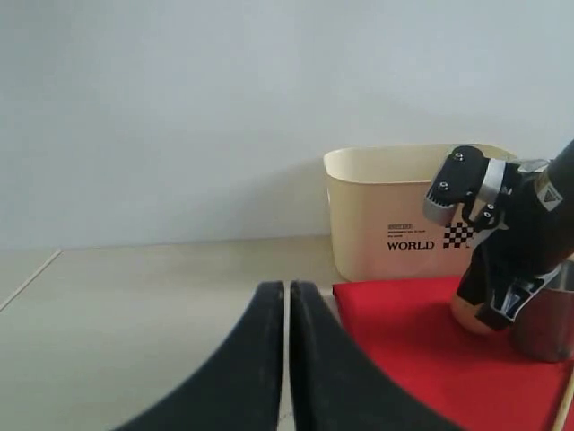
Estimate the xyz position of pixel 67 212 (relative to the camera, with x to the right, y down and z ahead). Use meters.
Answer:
(-0.340, 0.026, 0.696)

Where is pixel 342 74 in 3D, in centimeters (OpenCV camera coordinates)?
(8.2, -17.6, 64.1)

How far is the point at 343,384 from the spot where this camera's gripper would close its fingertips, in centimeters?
5.0

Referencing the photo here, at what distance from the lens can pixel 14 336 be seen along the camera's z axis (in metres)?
0.506

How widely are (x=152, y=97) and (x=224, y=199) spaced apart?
18.6 cm

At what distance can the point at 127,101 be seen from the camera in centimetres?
64.2

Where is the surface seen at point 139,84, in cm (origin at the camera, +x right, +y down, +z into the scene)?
(-20.8, -15.8, 63.5)

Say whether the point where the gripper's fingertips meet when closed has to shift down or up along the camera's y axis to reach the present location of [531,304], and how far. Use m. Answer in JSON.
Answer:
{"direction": "down", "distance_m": 0.064}

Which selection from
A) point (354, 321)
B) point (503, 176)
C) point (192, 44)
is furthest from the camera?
point (192, 44)

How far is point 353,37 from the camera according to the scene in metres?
0.624

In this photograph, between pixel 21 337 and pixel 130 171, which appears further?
pixel 130 171

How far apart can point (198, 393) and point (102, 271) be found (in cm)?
62.9

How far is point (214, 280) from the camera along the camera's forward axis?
0.597 meters

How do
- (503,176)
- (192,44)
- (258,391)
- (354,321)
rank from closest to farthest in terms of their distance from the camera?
(258,391) < (503,176) < (354,321) < (192,44)

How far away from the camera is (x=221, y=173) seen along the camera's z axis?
0.685m

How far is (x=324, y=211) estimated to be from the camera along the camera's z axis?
71.4cm

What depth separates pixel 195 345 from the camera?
0.471 m

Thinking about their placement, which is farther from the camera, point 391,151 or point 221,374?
point 391,151

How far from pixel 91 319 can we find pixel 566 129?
0.723m

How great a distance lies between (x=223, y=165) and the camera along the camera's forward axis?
68.0 centimetres

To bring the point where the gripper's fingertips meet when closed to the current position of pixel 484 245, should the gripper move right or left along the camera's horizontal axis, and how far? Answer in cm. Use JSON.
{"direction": "right", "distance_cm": 17.3}

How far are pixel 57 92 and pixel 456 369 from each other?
0.612 meters

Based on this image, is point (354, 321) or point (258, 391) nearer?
point (258, 391)

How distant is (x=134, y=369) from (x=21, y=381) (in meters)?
0.110

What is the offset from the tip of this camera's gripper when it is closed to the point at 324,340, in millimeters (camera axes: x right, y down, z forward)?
(6, -4, -34)

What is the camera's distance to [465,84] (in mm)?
655

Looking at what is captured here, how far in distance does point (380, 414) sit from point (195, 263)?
608 mm
